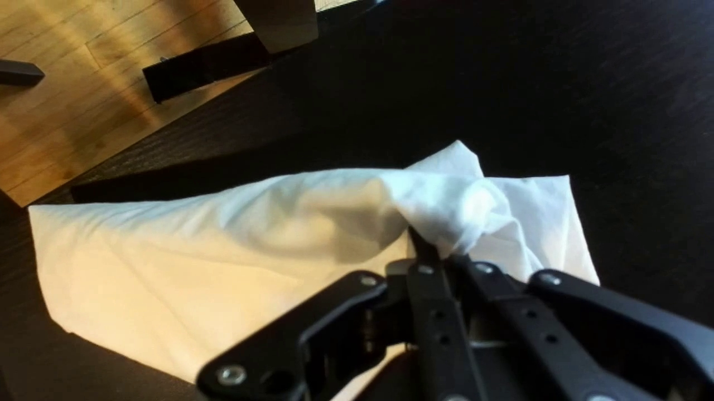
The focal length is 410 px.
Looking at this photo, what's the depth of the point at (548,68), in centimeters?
26.6 centimeters

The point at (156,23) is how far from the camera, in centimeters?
90.7 centimeters

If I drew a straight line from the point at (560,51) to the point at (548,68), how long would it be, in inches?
0.5 inches

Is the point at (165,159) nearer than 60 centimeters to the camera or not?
yep

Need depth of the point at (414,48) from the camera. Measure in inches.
10.1 inches

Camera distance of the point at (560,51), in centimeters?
26.5 centimeters

